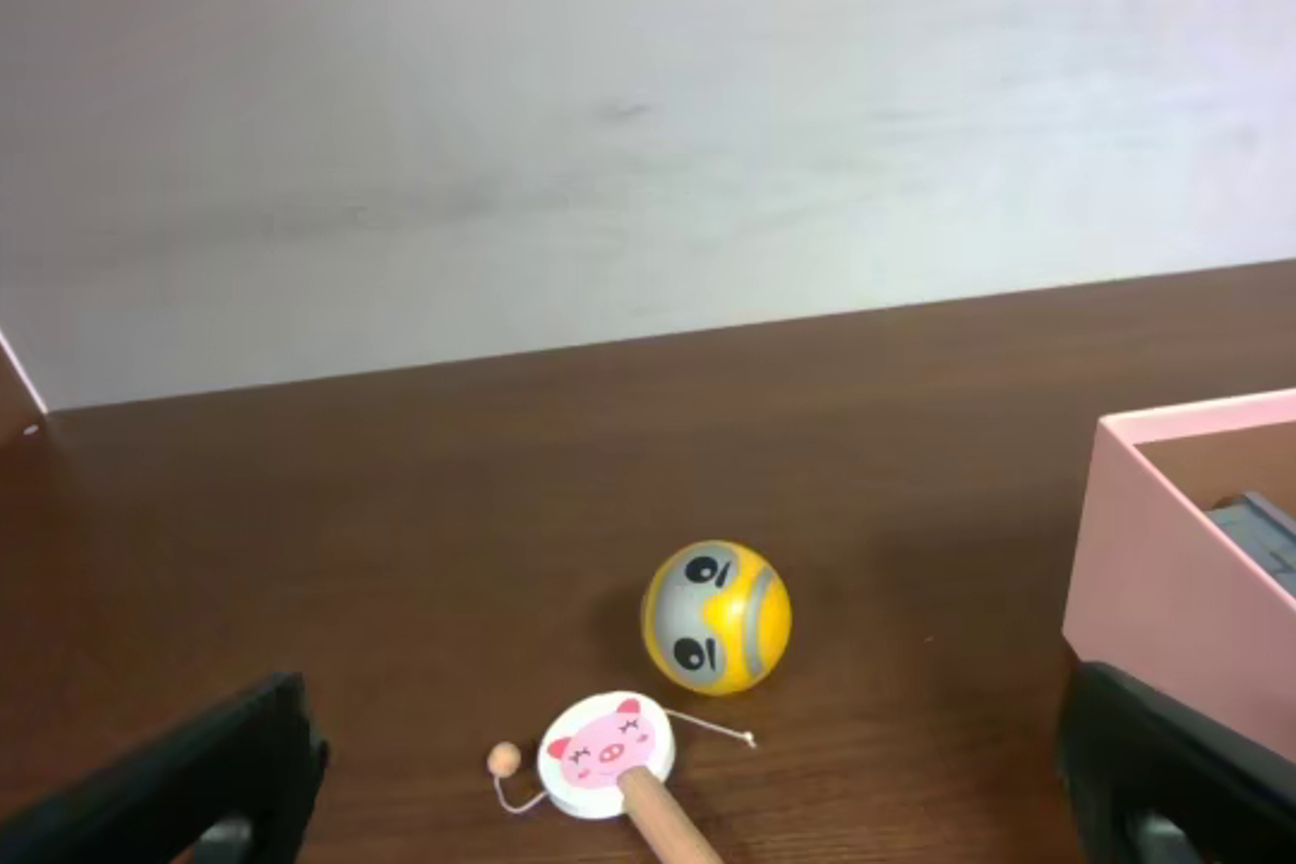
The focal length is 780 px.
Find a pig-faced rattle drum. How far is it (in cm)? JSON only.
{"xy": [606, 747], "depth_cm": 28.3}
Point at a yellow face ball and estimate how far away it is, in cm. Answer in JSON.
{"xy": [718, 598], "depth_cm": 28.2}
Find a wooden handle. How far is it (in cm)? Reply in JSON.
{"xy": [654, 819], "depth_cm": 25.5}
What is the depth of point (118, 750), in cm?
32.5
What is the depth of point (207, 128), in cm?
55.8
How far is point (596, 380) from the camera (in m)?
0.583
